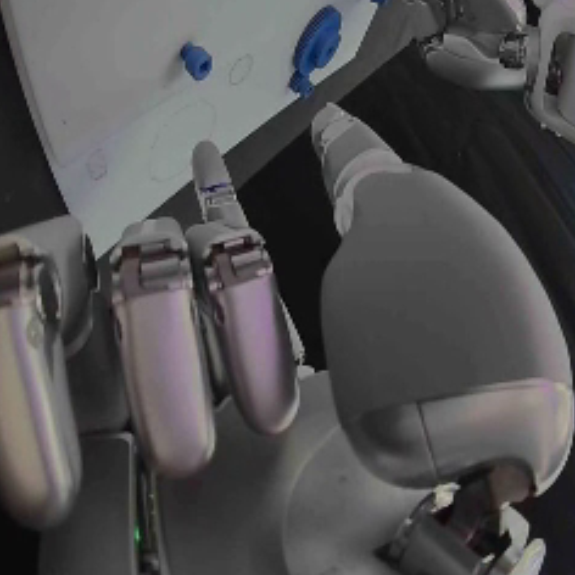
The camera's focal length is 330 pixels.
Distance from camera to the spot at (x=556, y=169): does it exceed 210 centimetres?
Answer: no
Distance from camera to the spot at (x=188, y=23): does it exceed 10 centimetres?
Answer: yes
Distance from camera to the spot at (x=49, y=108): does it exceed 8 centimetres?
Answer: yes
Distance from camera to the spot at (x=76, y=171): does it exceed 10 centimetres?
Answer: yes
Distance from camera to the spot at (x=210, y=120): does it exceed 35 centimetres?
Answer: no
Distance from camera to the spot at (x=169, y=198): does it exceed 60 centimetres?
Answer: no
